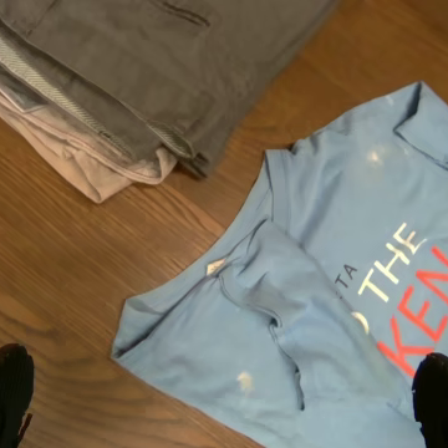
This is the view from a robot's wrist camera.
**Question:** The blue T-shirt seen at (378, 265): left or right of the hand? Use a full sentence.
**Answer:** To grasp the blue T-shirt seen at (378, 265), the jaws have to slide right.

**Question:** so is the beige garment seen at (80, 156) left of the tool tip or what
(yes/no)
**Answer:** Yes.

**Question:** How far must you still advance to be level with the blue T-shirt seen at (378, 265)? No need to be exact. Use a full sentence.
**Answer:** Projected onto the approach axis, the distance from the fingertips to the blue T-shirt seen at (378, 265) comes to 11 in.

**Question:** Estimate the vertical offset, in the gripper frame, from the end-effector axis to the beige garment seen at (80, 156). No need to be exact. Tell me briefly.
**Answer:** It's 1 in down.

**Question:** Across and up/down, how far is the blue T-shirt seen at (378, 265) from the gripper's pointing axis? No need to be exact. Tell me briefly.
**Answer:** Move 6 in right and 6 in down.

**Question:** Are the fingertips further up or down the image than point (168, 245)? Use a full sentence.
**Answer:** In the image, the fingertips appear further down.

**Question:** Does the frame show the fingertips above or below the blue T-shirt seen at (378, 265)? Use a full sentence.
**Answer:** In the frame, the fingertips are below the blue T-shirt seen at (378, 265).

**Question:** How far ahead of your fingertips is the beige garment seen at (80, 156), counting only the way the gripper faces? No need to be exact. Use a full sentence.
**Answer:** For the fingertips to be even with the beige garment seen at (80, 156), the arm must advance 10 in.

